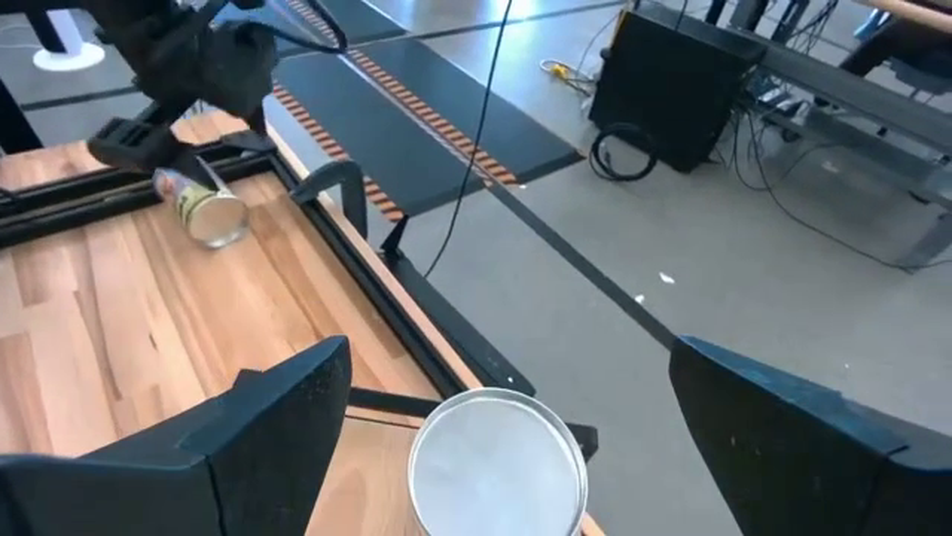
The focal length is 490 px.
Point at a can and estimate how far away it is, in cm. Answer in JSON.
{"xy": [497, 475], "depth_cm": 18.1}
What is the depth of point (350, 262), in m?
0.562
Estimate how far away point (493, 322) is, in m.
1.594
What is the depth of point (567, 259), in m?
1.834
